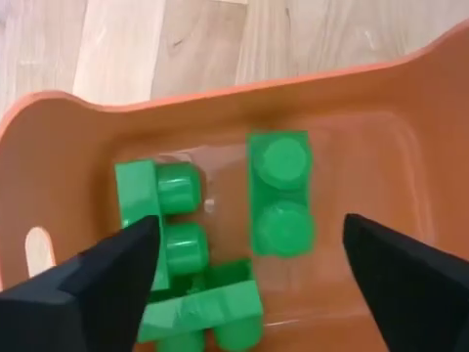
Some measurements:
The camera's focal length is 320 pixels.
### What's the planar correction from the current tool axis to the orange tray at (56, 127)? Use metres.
left: 0.075 m, up: 0.033 m

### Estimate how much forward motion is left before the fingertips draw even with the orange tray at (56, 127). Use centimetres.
2.3 cm

